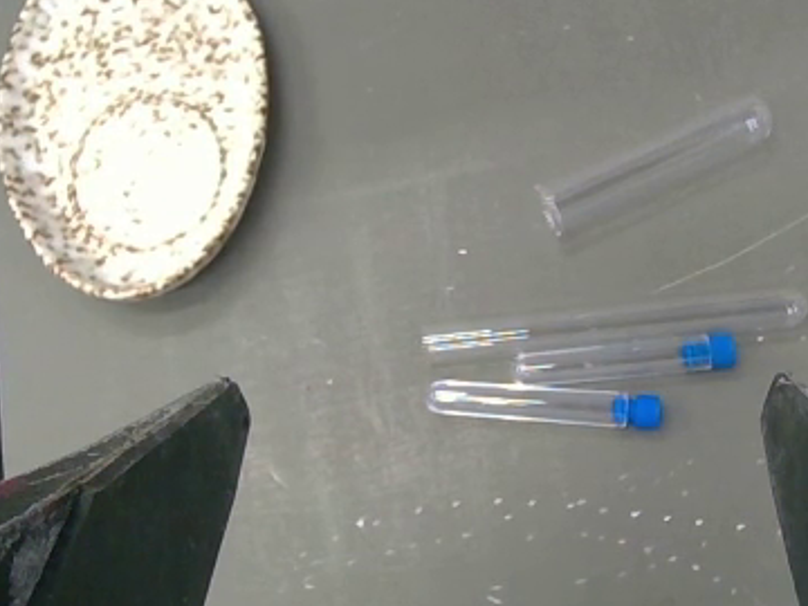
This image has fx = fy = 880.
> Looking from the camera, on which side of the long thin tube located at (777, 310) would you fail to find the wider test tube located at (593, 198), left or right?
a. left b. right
b
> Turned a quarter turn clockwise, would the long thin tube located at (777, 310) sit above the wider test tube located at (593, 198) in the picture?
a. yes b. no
b
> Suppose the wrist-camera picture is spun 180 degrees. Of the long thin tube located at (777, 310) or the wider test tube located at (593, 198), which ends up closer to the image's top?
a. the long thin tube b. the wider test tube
a
